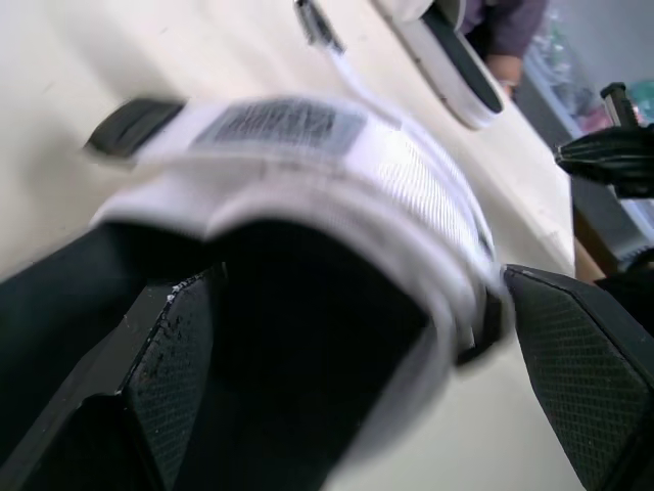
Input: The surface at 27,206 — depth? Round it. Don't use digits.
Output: four inches
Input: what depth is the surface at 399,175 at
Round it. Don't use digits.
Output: three inches
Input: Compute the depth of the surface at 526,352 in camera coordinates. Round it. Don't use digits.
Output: three inches
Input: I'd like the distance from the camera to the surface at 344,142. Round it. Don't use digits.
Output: four inches
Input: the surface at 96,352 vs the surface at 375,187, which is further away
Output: the surface at 375,187
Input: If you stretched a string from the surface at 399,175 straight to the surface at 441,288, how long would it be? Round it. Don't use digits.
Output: one inch
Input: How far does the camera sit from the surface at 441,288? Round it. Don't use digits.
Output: three inches
